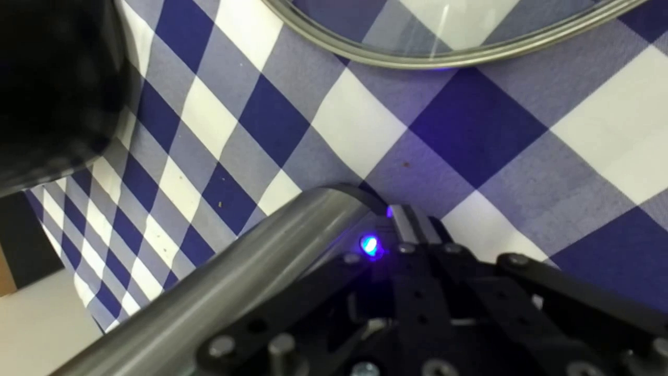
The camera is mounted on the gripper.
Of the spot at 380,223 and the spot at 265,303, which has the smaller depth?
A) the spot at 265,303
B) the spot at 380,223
A)
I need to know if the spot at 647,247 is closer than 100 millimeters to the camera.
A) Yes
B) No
B)
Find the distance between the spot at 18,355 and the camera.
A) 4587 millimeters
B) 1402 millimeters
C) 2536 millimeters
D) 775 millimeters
D)
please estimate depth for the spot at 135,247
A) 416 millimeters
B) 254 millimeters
A)
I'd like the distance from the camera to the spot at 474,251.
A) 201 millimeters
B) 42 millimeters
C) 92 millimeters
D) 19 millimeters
A)
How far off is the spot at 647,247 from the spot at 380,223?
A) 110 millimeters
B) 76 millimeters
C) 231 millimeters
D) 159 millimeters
A)
